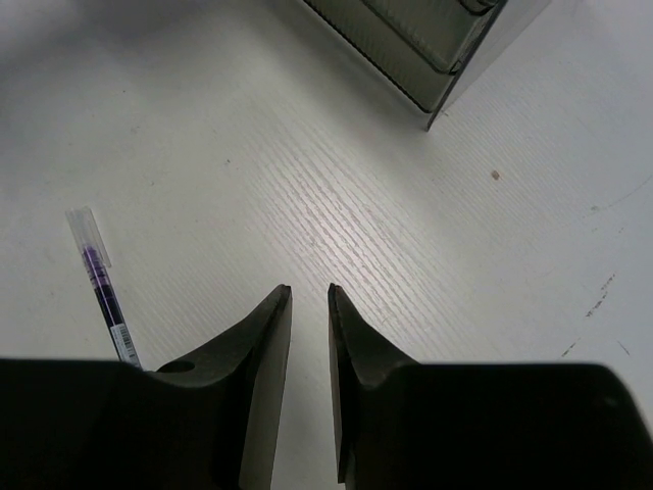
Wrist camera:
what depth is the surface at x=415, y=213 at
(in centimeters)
27.5 cm.
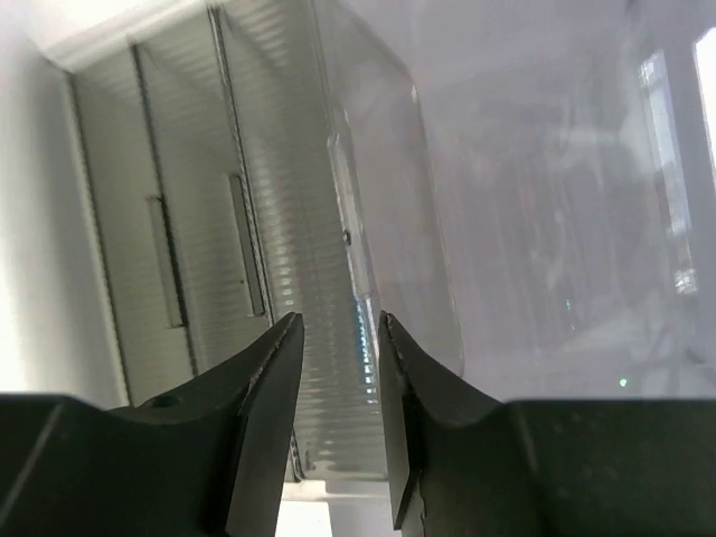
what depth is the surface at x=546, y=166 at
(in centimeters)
36.3 cm.
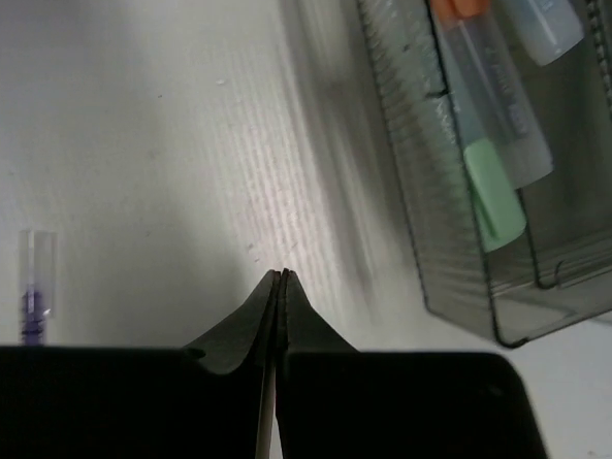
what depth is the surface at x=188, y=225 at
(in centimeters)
21.3 cm.
